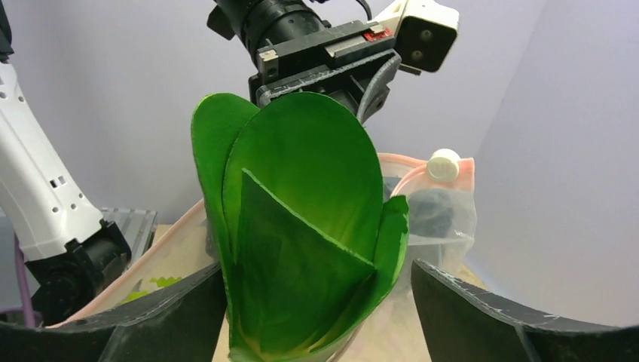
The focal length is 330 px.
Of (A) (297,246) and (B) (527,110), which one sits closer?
(A) (297,246)

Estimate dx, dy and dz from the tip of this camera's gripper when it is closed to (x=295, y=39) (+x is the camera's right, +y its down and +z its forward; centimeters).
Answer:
(-1.6, -12.4, 5.2)

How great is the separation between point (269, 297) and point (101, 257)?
34.8cm

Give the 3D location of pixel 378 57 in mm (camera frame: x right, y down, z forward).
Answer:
(35, -84, 215)

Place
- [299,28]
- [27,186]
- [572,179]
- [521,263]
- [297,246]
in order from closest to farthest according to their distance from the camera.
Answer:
[297,246]
[299,28]
[27,186]
[572,179]
[521,263]

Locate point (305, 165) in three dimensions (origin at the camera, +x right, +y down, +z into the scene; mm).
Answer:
(-8, -8, 137)

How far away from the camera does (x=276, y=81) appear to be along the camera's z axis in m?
0.196

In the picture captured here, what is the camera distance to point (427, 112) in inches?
29.82

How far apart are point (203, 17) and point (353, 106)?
0.473 metres

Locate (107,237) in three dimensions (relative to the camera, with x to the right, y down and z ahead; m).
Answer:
(-0.256, 0.062, 0.381)

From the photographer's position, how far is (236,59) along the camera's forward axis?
0.597 m

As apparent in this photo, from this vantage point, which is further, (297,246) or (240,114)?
(240,114)

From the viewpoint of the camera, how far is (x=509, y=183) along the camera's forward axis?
0.744m

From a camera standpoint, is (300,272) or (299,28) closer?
(300,272)

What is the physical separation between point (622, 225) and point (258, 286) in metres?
0.664

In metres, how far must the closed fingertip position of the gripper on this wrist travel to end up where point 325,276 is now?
0.041

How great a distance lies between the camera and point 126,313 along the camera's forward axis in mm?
78

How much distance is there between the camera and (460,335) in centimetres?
9.3

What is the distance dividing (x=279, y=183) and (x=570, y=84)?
73.5 centimetres

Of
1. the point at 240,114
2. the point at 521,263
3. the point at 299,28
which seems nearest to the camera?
the point at 240,114

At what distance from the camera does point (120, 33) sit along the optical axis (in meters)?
0.534

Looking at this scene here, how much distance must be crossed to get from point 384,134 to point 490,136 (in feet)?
0.914

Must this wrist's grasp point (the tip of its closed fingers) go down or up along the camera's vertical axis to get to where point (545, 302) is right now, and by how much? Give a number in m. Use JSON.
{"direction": "down", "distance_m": 0.194}

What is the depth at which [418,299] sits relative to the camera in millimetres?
133

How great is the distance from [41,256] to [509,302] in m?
0.425

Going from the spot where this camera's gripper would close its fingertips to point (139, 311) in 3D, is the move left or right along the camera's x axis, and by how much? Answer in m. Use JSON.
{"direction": "left", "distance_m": 0.044}

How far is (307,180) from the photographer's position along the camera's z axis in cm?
13.8
